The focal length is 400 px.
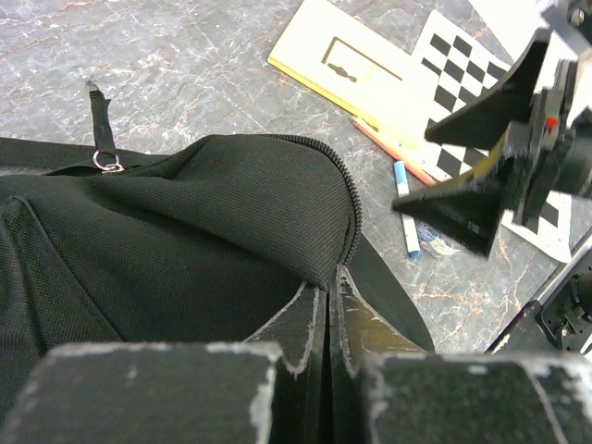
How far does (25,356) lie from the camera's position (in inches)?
9.65

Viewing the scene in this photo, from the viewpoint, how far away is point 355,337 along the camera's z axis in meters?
0.081

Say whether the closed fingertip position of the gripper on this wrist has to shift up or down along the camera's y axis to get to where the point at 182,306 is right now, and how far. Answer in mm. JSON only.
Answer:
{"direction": "down", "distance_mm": 26}

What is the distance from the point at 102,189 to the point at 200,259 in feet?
0.243

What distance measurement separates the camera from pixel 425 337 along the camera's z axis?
36.6cm

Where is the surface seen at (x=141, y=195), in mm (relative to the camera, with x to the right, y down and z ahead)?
(-74, -13, 201)

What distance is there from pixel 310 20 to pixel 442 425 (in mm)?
559

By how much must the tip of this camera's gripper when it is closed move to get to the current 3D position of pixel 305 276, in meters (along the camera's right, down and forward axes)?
(-0.009, -0.002, -0.021)

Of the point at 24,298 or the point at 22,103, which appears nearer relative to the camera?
the point at 24,298

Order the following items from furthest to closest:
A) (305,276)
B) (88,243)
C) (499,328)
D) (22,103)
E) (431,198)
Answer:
(499,328), (22,103), (431,198), (88,243), (305,276)

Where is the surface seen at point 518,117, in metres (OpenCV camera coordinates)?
(0.170, -0.080, 0.289)

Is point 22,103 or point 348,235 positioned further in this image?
point 22,103

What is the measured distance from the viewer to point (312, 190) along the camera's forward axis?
0.142 m

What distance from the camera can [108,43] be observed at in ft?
1.359

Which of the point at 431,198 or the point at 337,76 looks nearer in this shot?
the point at 431,198

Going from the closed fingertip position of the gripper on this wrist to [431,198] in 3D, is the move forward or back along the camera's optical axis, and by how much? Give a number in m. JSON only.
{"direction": "forward", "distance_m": 0.117}

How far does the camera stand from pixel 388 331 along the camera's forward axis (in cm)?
8.5

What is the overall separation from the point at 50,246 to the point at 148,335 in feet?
0.255

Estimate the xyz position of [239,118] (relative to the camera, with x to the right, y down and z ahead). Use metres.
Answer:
(-0.059, -0.110, 0.435)

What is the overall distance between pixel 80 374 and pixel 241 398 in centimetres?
1.4

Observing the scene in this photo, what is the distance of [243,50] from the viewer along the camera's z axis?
18.67 inches

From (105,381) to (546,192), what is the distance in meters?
0.262

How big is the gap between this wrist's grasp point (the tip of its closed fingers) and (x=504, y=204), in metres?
0.138

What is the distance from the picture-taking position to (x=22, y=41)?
1.261 feet

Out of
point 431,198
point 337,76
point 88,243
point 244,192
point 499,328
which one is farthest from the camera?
point 337,76

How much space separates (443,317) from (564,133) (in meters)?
0.278

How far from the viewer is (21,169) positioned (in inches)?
13.41
